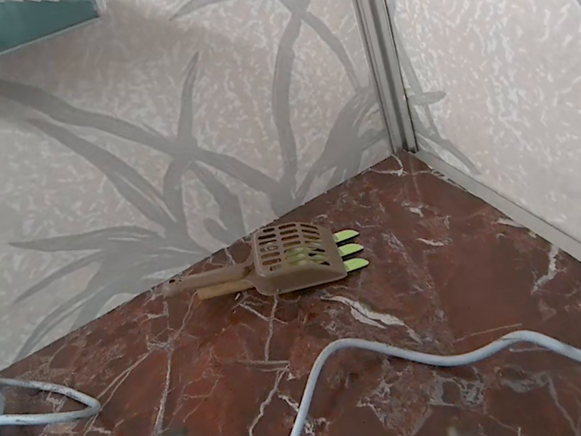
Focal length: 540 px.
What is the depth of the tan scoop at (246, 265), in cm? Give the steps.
Actual size ≈ 20.1 cm
Endpoints: (165, 285), (344, 243)
Size in the image = √((344 - 165)² + (285 - 243)²) = 184 px
Depth = focal length · actual size / size in the image = 540 · 20.1 / 184 = 59.0 cm
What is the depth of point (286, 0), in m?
0.684
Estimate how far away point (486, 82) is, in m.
0.588
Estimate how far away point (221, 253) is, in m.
0.688
